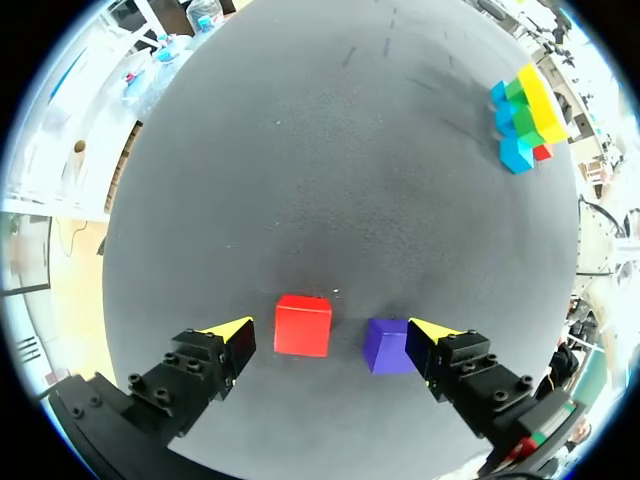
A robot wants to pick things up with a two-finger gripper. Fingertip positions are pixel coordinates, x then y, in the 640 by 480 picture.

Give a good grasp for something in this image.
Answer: [[263, 314], [343, 323]]

